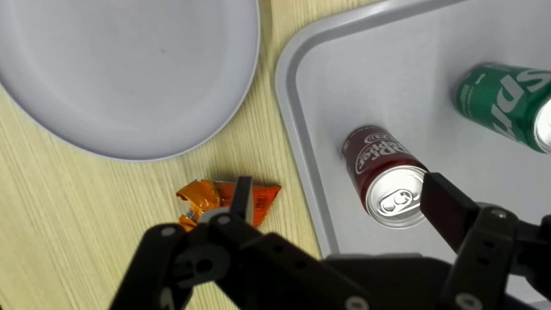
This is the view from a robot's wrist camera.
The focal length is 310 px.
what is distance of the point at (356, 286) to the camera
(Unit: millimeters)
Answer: 72 mm
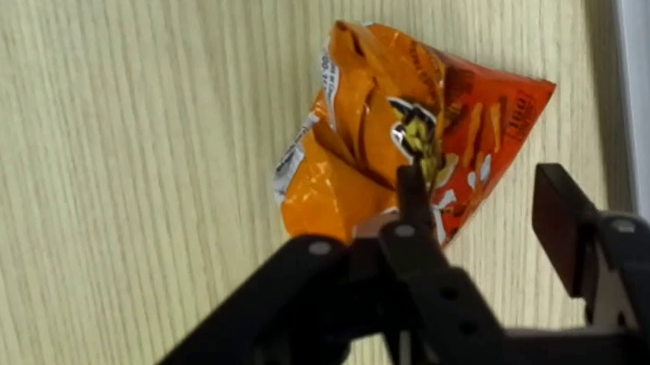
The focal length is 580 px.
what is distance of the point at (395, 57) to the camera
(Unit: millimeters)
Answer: 177 mm
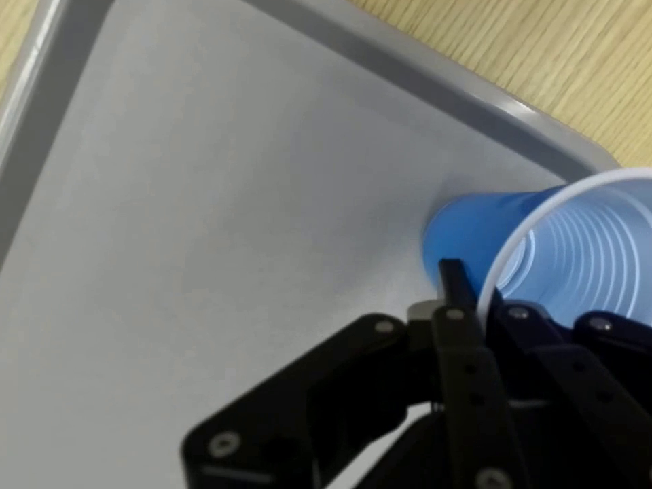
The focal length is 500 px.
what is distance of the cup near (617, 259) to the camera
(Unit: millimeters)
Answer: 192 mm
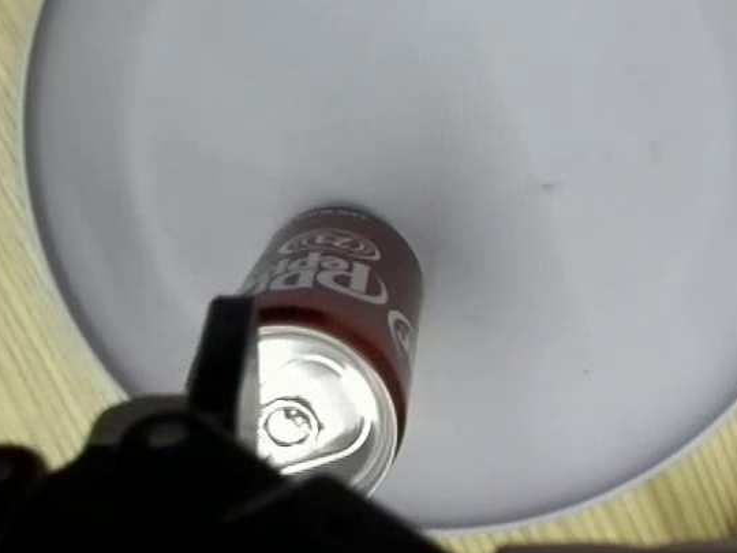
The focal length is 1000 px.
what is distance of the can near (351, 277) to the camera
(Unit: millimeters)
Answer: 273 mm
